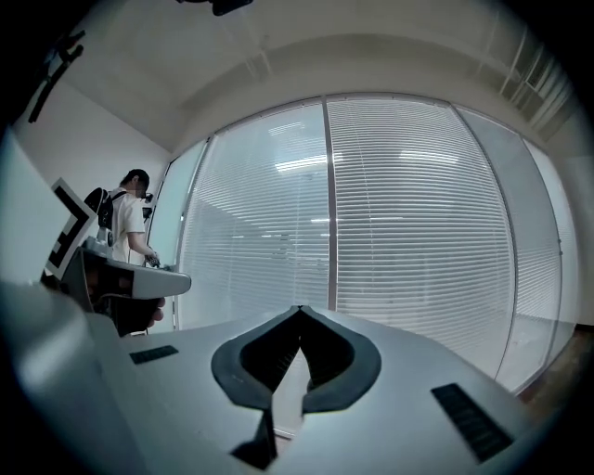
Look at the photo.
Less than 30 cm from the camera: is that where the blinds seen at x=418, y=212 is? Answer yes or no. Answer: no
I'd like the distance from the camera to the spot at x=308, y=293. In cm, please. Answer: 59.2 cm
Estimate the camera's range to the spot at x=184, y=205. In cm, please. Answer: 104.0 cm
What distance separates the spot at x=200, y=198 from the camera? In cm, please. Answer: 97.1 cm
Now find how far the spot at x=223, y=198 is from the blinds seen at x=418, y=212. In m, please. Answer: 1.126 m
